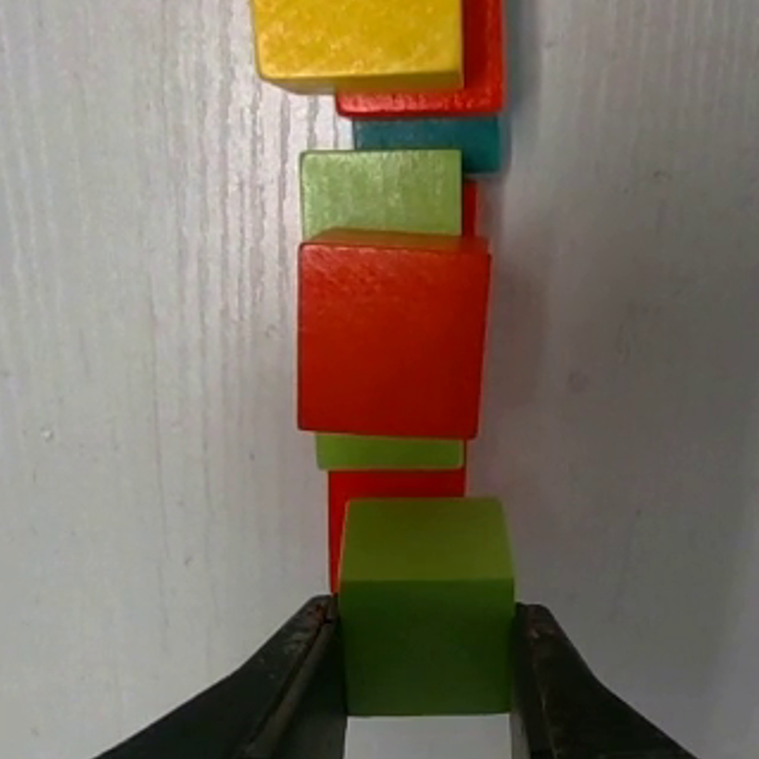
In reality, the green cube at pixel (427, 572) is 25 millimetres wide.
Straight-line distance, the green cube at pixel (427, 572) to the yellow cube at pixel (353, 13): 72 millimetres.
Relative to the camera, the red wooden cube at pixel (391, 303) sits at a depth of 120 millimetres.
